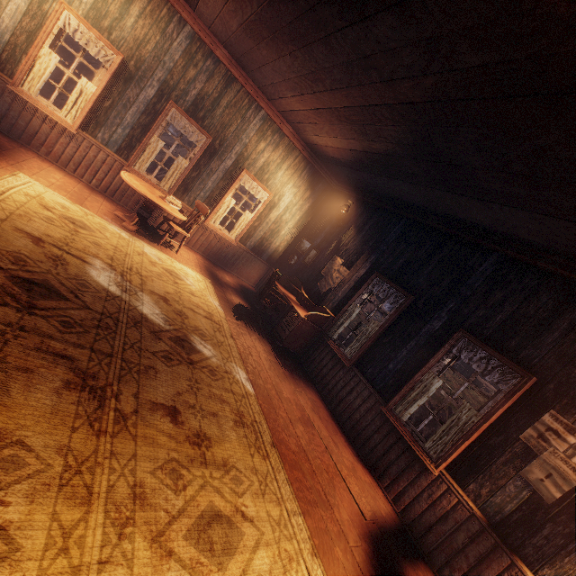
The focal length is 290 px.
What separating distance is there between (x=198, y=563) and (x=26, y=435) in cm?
126

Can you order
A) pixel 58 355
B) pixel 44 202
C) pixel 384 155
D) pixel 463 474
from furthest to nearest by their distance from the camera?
pixel 384 155 > pixel 44 202 > pixel 463 474 > pixel 58 355

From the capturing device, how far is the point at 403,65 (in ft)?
9.68

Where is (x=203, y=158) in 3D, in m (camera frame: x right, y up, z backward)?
(-1.97, 3.02, -6.74)

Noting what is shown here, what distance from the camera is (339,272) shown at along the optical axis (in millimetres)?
6664

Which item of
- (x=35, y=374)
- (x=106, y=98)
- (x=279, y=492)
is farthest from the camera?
(x=106, y=98)

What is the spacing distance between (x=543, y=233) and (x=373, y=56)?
9.81ft

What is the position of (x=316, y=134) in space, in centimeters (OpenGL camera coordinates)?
(62, 335, -629)

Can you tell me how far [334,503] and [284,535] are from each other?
1.02 m

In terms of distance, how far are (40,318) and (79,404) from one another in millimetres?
896

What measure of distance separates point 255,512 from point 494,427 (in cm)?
308

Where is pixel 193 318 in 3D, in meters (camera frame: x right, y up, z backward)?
(-1.40, -0.45, -4.26)

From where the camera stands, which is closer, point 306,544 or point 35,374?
point 35,374

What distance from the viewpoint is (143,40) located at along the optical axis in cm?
542

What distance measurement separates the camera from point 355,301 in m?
5.91

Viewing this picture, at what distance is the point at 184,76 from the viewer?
232 inches

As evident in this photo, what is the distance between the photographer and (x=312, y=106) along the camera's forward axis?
525 cm

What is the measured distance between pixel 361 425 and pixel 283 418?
5.16 feet

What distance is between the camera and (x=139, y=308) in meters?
3.50

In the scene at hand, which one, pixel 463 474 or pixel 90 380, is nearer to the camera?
pixel 90 380

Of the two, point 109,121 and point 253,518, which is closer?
point 253,518

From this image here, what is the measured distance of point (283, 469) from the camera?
294cm

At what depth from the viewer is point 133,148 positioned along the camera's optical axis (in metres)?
6.12
